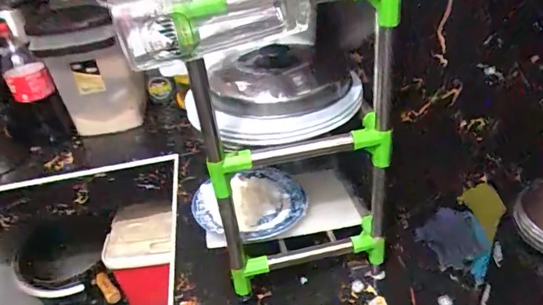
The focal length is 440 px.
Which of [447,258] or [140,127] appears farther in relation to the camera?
[140,127]

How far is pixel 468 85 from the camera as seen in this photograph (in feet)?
2.043

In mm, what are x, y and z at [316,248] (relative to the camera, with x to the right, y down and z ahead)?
(70, 146, 662)

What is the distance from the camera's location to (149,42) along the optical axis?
376mm

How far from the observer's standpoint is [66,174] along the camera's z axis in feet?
3.710

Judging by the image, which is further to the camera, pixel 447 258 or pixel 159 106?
pixel 159 106

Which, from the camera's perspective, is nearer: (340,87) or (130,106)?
(340,87)

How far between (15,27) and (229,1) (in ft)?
2.822

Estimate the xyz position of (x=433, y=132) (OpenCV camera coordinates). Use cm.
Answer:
(24.7, -3.1, 65.5)

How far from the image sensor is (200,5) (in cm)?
43.7

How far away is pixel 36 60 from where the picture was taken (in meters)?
1.103

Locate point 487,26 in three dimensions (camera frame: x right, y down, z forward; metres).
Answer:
(0.293, -0.172, 0.581)

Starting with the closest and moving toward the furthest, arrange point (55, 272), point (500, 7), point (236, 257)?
point (500, 7), point (236, 257), point (55, 272)

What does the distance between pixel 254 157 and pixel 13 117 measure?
923mm

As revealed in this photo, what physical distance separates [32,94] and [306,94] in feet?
2.877

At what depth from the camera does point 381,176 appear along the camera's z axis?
68.6cm

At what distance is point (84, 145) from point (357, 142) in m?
0.936

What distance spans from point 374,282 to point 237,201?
26.8 cm

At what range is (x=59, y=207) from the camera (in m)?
1.207

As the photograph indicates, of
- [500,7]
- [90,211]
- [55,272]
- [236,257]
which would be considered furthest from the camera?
[55,272]

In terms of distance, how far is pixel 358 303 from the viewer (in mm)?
676

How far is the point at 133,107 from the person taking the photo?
4.192 ft

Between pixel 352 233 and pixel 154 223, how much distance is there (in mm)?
700
